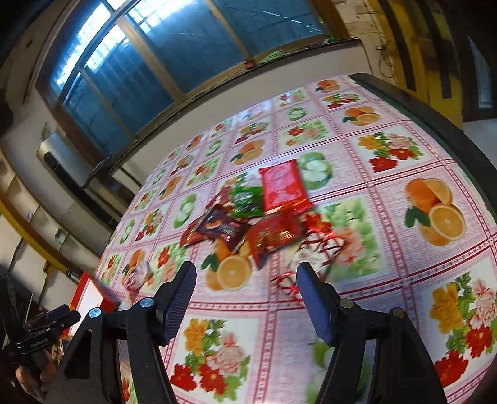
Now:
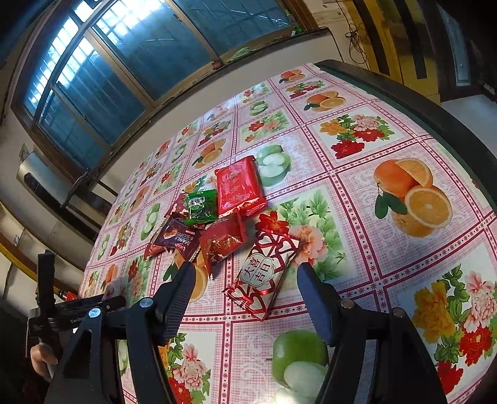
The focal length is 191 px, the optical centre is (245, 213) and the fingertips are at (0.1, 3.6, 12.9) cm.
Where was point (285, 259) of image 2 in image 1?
[331, 255]
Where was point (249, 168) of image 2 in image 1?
[295, 171]
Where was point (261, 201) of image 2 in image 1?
[306, 202]
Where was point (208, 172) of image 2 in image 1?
[250, 169]
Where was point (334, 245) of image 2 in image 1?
[371, 246]
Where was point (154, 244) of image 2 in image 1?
[195, 232]
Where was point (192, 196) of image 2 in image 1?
[238, 191]
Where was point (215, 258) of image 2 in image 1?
[263, 250]
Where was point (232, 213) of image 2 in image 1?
[280, 210]
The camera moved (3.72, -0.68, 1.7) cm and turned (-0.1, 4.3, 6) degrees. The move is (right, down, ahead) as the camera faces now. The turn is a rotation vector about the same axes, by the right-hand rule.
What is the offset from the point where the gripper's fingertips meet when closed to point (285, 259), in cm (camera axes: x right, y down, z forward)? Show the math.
Same point in image 1: (331, 255)
Lens distortion: too large to triangulate
Depth by eye ≈ 14.3 cm
Right of the camera ≈ 3.1 cm
Down from the camera ≈ 3.6 cm
From the fingertips = (right, down, depth) − fingertips = (3.1, 3.6, 14.3) − (0.1, 3.6, 12.9) = (3.0, 0.0, 1.4) cm
Between the fingers? maybe
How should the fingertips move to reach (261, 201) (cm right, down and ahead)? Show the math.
Same point in image 1: (306, 202)
Lens distortion: too large to triangulate
Depth by eye ≈ 19.8 cm
Right of the camera = (x − centre x) × depth ÷ focal length = (261 − 245) × 19.8 ÷ 191 = 1.7 cm
Down from the camera = (y − centre y) × depth ÷ focal length = (201 − 213) × 19.8 ÷ 191 = -1.2 cm
From the fingertips = (right, down, depth) − fingertips = (1.7, -1.2, 19.8) − (0.1, 3.6, 12.9) = (1.6, -4.8, 6.9) cm
Between the fingers? no
